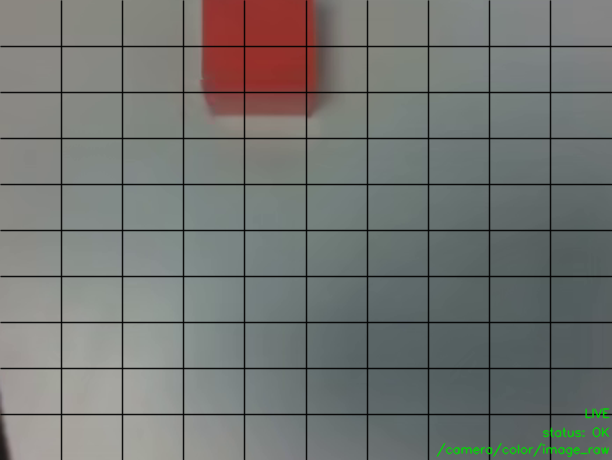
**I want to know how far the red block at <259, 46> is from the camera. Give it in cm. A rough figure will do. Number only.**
27

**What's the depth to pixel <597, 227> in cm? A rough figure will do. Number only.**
30

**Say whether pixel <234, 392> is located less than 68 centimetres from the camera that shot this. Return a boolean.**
true

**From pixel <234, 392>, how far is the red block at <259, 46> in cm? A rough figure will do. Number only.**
12

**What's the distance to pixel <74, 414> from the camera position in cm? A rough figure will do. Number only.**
29

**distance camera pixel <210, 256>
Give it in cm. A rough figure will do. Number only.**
30

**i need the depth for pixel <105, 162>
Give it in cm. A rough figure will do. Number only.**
30

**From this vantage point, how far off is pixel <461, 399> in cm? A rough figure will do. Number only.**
30

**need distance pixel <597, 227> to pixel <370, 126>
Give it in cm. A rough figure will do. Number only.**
9

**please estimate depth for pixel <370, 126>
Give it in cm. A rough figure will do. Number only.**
31

